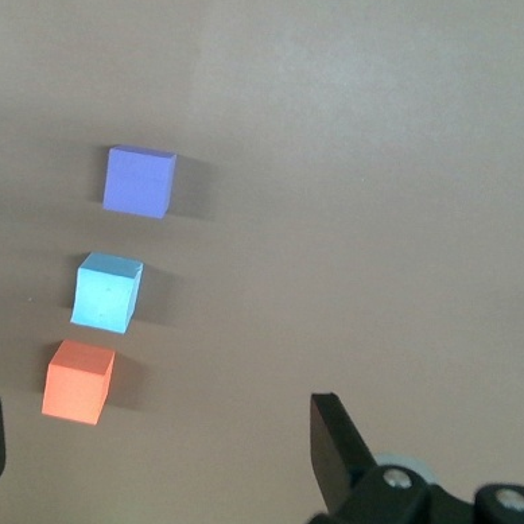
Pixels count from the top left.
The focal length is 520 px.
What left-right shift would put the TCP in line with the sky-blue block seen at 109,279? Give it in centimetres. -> Left 7.0 cm
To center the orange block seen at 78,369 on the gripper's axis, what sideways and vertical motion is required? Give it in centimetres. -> Left 10.7 cm and down 15.4 cm
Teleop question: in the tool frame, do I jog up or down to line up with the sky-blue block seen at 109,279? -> Down
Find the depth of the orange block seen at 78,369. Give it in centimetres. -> ~56.0 cm
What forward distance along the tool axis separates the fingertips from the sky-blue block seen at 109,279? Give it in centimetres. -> ~36.7 cm
